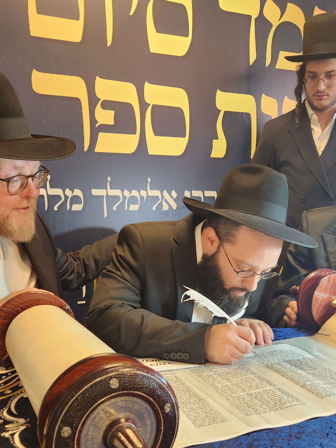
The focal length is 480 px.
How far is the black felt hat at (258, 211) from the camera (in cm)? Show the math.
Edges: (183, 201), (317, 243)
True size ~ 35.5 cm
Apparent size = sqrt((317 - 183)**2 + (243 - 201)**2) = 140 px
Depth = focal length * true size / apparent size = 480 * 35.5 / 140 = 121.7 cm
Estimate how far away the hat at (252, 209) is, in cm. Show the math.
Edges: (182, 201), (317, 243)
True size ~ 35.7 cm
Apparent size = sqrt((317 - 182)**2 + (243 - 201)**2) = 141 px
Depth = focal length * true size / apparent size = 480 * 35.7 / 141 = 121.5 cm
